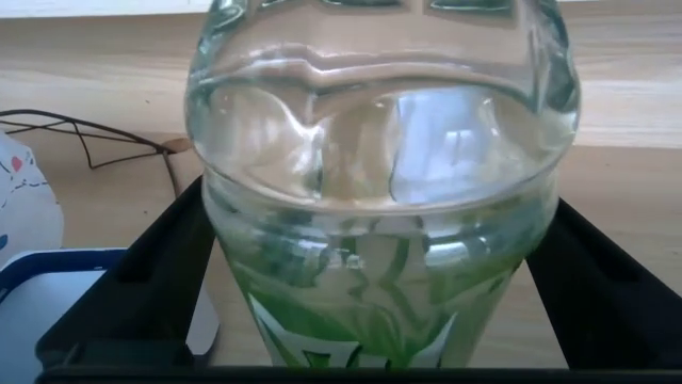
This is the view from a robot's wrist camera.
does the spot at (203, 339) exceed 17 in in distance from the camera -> no
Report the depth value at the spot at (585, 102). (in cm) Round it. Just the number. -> 38
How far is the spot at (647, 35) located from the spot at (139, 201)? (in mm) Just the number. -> 528
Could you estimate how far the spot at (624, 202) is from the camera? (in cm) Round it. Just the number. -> 32
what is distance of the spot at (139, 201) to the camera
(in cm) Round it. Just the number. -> 36
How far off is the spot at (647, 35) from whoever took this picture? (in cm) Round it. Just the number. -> 34
